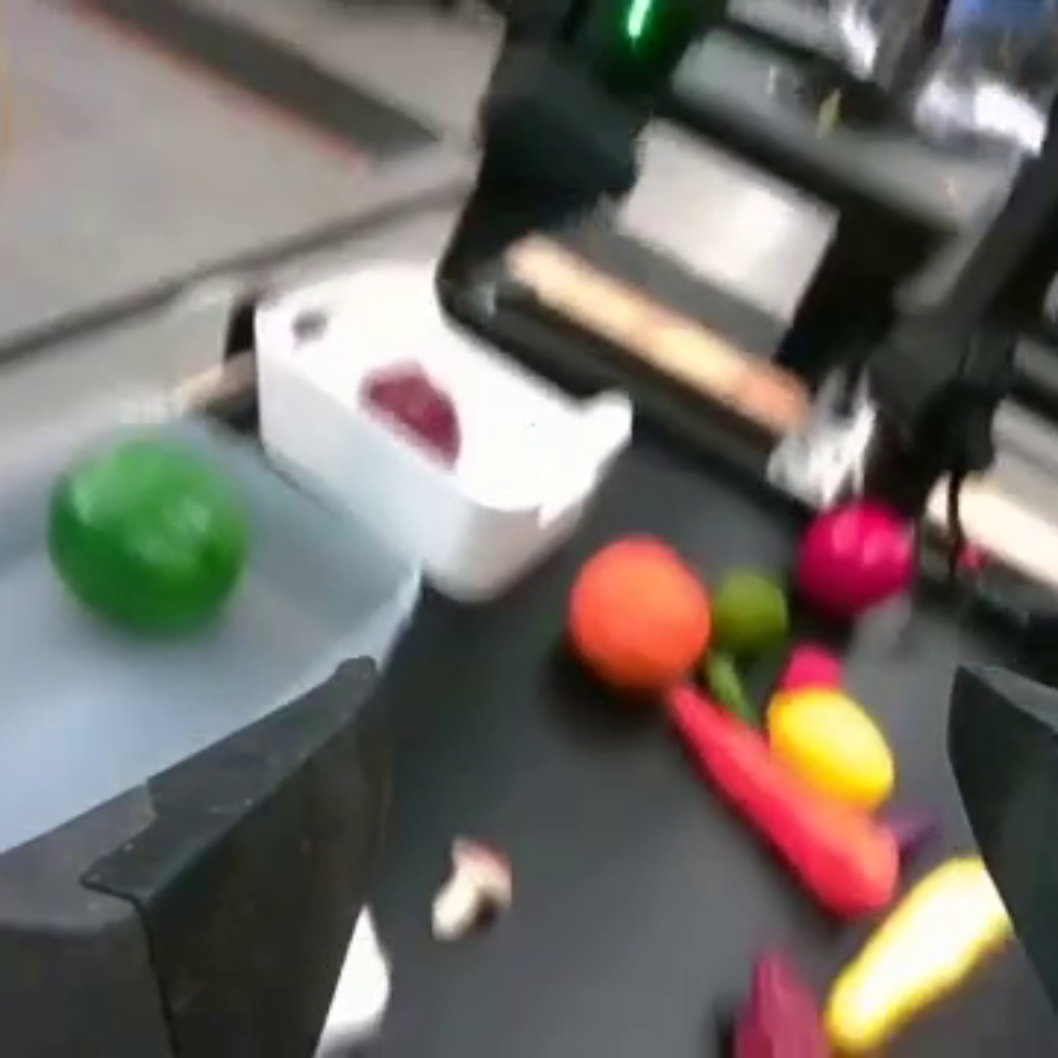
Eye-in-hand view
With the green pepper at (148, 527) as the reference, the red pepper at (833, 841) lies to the right in the picture.
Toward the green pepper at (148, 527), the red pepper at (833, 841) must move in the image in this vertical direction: up.
